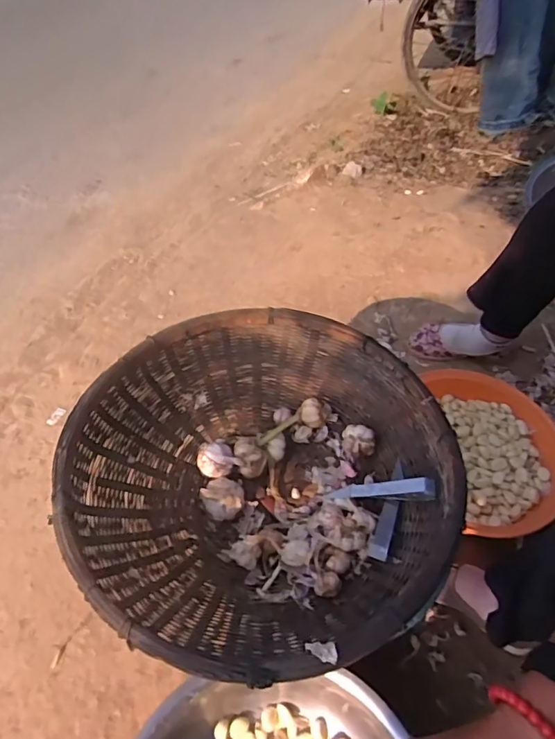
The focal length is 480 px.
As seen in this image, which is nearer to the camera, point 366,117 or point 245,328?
point 245,328

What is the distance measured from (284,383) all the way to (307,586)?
0.915ft

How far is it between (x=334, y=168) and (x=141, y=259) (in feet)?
2.33

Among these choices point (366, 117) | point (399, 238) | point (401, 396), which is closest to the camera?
point (401, 396)

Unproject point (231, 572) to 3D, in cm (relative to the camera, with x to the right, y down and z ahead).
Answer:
(-5.3, 23.1, 55.2)

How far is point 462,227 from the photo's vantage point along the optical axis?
49.30 inches

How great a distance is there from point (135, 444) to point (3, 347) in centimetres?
94.1

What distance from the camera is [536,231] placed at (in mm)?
754

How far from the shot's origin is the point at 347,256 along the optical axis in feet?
4.29

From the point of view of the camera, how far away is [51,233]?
5.922 ft

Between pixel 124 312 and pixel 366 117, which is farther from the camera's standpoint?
pixel 366 117

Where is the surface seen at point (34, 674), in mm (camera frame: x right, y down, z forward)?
(-370, 465, 737)

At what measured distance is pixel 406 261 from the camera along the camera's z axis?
1240 mm

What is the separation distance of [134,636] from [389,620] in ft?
0.71

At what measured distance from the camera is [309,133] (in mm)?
1999

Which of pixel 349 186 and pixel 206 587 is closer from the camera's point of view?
pixel 206 587

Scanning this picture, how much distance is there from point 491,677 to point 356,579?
31.7cm

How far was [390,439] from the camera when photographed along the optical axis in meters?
0.62

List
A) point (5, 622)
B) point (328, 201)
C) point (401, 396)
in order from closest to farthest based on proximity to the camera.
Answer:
point (401, 396), point (5, 622), point (328, 201)

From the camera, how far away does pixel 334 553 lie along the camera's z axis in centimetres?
53.8

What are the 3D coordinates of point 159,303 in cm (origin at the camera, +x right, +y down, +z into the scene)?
(-34.5, -19.3, 141.4)

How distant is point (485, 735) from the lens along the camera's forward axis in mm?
296

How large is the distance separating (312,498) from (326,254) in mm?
864
